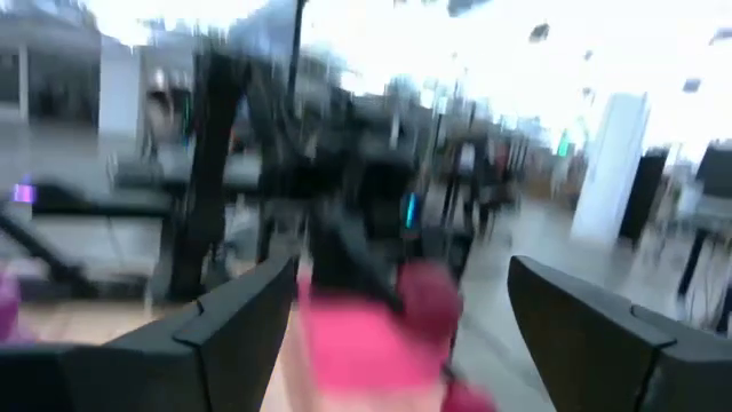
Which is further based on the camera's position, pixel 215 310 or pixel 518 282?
pixel 518 282

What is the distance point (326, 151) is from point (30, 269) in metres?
0.604

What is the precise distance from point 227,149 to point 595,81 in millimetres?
5572

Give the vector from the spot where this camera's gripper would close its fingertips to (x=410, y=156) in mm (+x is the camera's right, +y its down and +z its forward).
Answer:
(25, -60, 192)

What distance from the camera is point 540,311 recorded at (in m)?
0.089

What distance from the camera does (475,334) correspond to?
247.6 cm

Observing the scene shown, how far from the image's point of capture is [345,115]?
1.106ft

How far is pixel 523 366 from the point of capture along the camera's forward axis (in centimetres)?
218.2

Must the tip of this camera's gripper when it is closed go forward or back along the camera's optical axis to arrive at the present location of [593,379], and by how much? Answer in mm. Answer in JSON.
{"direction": "back", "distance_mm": 37}

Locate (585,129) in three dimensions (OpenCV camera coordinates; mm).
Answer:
(3004, -1058, 5052)

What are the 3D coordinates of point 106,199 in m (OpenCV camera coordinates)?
(-0.638, -0.018, 0.904)

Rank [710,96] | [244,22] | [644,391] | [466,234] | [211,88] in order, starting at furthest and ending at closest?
[710,96] > [244,22] > [211,88] > [466,234] > [644,391]

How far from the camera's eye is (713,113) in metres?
4.579

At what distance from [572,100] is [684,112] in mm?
1331

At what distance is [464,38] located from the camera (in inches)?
185.00

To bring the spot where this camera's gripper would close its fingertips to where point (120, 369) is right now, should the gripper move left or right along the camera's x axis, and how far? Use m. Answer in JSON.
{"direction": "left", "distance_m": 0.039}

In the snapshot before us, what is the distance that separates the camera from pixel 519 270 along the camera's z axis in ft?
0.328

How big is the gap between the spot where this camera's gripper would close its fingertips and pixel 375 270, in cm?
13.0

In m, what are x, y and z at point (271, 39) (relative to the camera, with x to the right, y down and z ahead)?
(-0.261, -0.462, 1.019)

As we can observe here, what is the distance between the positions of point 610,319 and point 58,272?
0.699 meters

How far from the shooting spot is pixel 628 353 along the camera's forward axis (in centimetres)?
6.4

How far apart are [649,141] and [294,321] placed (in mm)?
5732

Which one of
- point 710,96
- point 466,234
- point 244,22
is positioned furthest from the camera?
point 710,96

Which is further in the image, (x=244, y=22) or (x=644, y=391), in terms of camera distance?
(x=244, y=22)

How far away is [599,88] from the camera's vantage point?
485.2cm

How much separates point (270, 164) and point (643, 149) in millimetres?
5850
